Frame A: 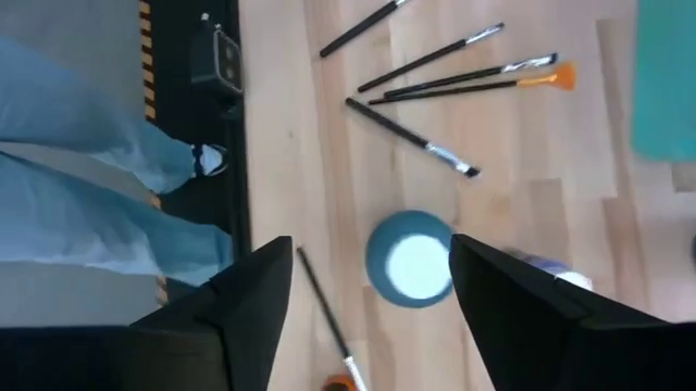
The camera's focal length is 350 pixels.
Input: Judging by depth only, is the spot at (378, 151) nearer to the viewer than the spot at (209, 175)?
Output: Yes.
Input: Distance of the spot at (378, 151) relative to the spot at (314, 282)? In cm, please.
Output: 12.9 cm.
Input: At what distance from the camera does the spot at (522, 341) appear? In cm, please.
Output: 7.1 cm.
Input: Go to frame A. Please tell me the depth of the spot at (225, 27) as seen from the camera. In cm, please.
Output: 33.6 cm.
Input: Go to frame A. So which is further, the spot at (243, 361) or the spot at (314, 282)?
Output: The spot at (314, 282).
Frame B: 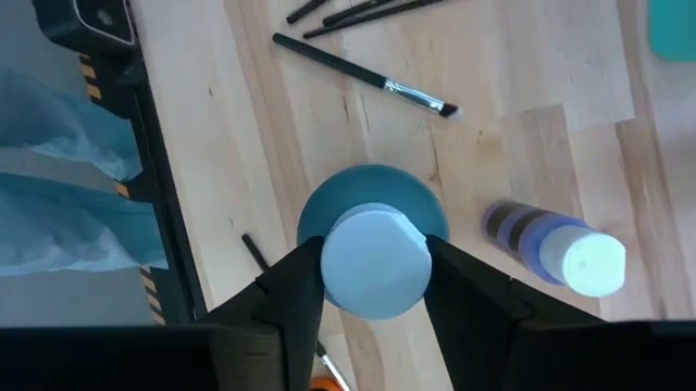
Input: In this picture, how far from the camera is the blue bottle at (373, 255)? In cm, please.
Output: 8.8 cm.
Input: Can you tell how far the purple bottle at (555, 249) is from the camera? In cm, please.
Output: 15.3 cm.
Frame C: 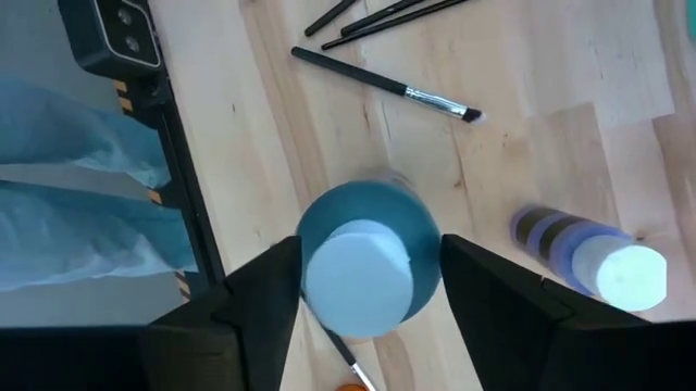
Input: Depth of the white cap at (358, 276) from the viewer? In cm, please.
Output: 8.8 cm.
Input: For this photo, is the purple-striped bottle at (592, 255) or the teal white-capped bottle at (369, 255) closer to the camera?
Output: The teal white-capped bottle.
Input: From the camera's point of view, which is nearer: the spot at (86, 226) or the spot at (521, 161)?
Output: The spot at (521, 161).
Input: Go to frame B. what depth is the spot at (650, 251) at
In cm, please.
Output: 23.6 cm.
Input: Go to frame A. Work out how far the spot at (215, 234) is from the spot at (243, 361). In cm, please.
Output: 110.5 cm.
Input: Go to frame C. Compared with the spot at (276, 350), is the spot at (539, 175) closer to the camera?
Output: No.
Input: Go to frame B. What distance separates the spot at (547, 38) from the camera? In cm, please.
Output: 22.9 cm.
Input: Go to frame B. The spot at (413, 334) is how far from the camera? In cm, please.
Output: 25.3 cm.
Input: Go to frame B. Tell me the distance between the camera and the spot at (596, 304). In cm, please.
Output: 24.2 cm.
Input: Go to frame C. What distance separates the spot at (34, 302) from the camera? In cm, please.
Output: 127.2 cm.
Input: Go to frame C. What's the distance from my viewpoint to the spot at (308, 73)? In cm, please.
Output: 24.5 cm.
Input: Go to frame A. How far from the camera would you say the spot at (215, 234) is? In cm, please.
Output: 109.6 cm.
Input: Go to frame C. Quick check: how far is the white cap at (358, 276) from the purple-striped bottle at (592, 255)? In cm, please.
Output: 11.5 cm.
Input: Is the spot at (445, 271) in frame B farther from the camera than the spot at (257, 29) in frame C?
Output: No.
